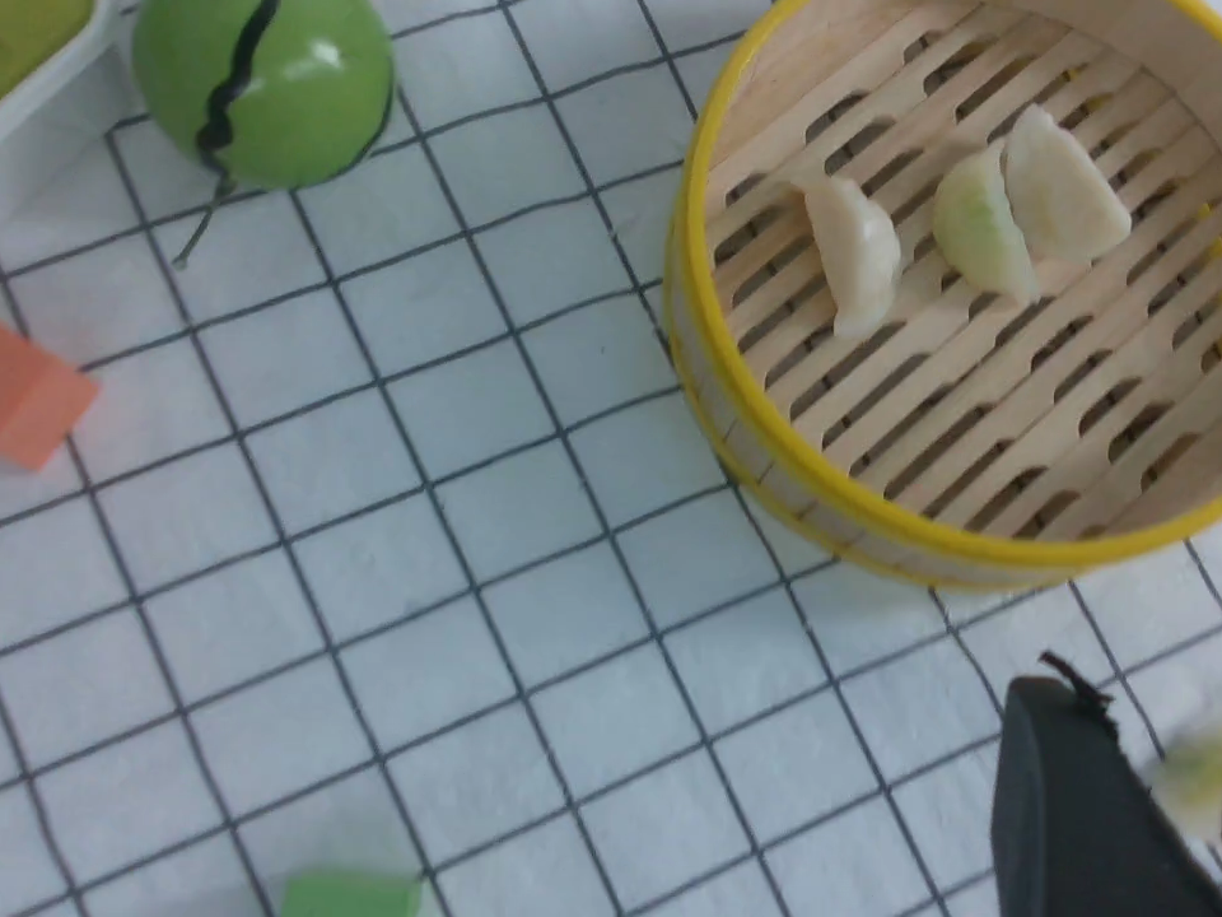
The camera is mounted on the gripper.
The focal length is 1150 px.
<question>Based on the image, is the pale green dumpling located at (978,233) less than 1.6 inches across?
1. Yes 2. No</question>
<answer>1.</answer>
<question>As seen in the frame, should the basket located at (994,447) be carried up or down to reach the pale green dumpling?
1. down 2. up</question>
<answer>2.</answer>
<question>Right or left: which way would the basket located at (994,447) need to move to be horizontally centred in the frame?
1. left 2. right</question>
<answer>1.</answer>
